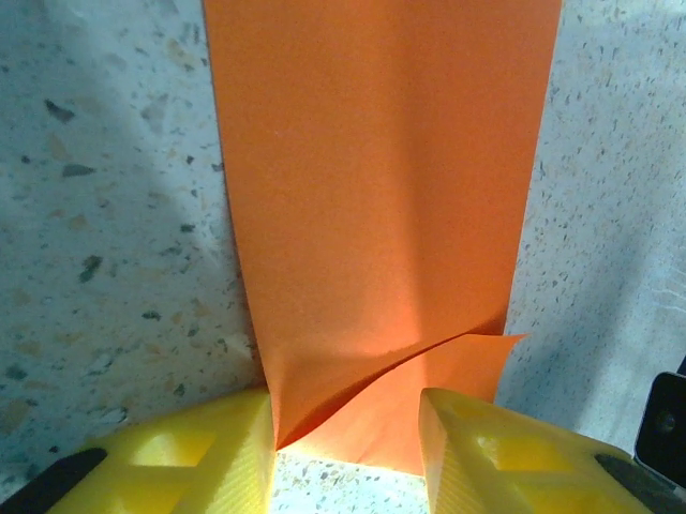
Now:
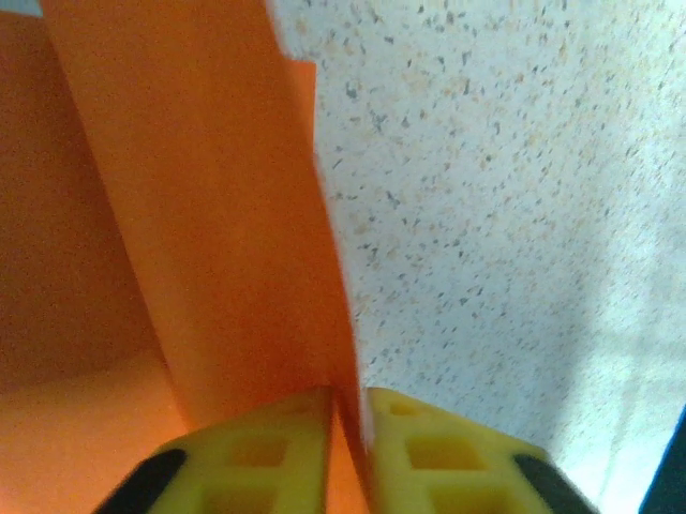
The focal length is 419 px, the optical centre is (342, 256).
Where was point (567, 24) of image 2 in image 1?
[676, 44]
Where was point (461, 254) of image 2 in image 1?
[565, 237]
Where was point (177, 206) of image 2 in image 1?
[417, 127]
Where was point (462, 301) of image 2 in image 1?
[554, 283]
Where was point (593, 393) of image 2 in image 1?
[601, 401]
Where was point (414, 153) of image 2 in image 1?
[564, 131]
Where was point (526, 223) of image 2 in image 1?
[607, 221]
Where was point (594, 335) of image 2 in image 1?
[615, 343]
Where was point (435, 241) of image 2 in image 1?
[554, 219]
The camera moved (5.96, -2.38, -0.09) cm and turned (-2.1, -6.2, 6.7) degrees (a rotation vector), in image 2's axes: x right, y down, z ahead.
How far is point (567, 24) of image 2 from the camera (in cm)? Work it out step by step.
Match in image 1: (676, 44)
Lens distortion: small
With the camera's turn undone = (676, 44) rotated by (2.1, 6.2, -6.7) degrees = (734, -43)
Shift in x = 734 - 567 = 167 px
Pixels from centre = 734 - 342 = 392 px
Depth = (focal length * move right - pixels from centre * move ahead) / shift = (419 * 5.96 - 392 * (-0.09)) / 167 = (2497.24 - (-35.28)) / 167 = 2532.52 / 167 = 15.2 cm
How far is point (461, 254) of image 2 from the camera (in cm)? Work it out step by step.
Match in image 1: (565, 237)
Lens distortion: small
With the camera's turn undone = (565, 237) rotated by (2.1, 6.2, -6.7) degrees = (623, 189)
Shift in x = 623 - 461 = 162 px
Pixels from centre = 623 - 342 = 281 px
Depth = (focal length * move right - pixels from centre * move ahead) / shift = (419 * 5.96 - 281 * (-0.09)) / 162 = (2497.24 - (-25.29)) / 162 = 2522.53 / 162 = 15.6 cm
